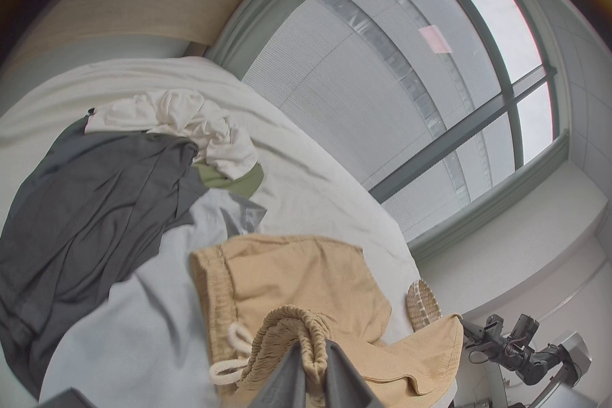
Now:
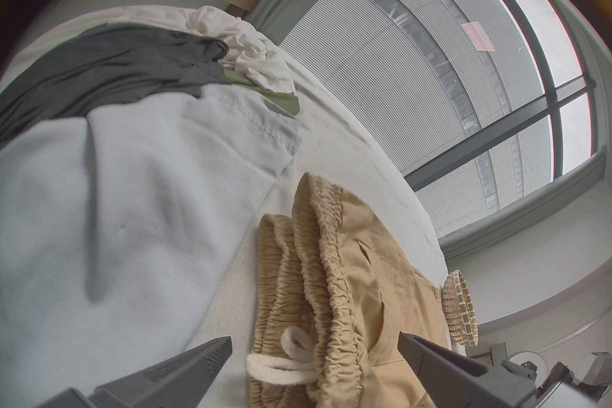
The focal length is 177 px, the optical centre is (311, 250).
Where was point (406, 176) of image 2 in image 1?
[375, 186]
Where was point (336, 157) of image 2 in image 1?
[297, 215]
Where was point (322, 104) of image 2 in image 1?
[283, 155]
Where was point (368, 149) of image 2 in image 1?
[328, 185]
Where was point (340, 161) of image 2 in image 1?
[300, 217]
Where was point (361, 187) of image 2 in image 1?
[319, 235]
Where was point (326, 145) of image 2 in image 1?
[288, 205]
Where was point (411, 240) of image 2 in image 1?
[371, 263]
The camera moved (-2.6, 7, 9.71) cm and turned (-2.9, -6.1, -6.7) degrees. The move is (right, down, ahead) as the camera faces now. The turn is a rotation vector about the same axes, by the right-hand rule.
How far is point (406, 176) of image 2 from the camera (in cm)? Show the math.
Same point in image 1: (375, 186)
Lens distortion: too large to triangulate
Estimated depth ≈ 127.6 cm
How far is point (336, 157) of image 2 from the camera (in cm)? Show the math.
Same point in image 1: (297, 215)
Lens distortion: too large to triangulate
Estimated depth ≈ 30.5 cm
